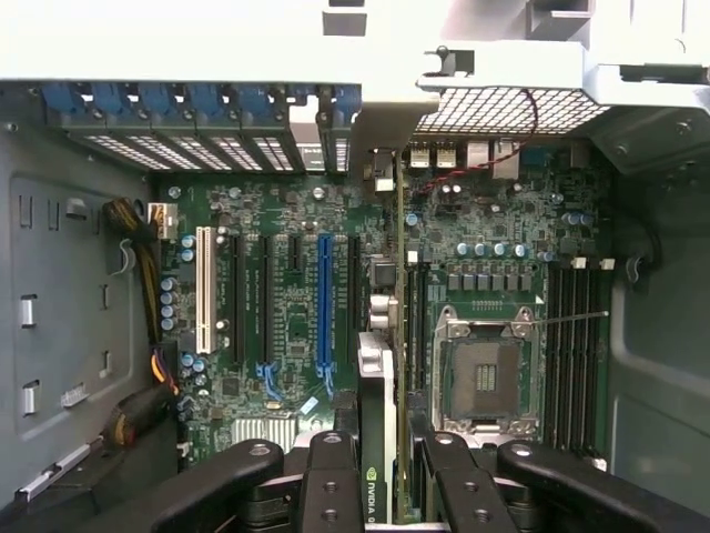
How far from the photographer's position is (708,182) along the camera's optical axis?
0.751 feet

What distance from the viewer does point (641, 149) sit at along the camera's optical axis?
0.758 ft

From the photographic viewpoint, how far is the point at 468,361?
30.9cm

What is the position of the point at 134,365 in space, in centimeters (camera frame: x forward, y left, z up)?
(28.1, 14.2, -6.1)

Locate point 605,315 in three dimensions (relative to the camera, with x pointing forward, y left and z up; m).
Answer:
(0.311, -0.181, -0.031)

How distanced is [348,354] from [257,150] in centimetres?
14.9

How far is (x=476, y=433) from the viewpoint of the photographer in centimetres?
30.7

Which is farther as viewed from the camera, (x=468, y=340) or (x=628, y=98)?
(x=468, y=340)

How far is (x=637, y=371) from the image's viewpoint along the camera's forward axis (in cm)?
28.8

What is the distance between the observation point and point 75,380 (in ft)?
0.721

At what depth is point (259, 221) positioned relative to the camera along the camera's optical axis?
0.304 meters

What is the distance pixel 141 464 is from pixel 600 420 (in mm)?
308

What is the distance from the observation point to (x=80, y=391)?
0.223 metres

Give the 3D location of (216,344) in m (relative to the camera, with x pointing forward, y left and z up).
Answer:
(0.303, 0.095, -0.050)

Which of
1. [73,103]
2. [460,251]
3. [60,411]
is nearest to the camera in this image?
[73,103]

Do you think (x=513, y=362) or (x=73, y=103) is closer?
(x=73, y=103)

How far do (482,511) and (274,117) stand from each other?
17.3 centimetres

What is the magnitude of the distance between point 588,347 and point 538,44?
0.228 metres

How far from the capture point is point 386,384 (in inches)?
5.19

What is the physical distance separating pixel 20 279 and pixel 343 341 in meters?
0.187

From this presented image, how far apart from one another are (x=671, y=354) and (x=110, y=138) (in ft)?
1.090

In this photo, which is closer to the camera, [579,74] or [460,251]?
[579,74]

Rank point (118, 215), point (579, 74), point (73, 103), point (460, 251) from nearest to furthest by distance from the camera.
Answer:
point (579, 74)
point (73, 103)
point (118, 215)
point (460, 251)
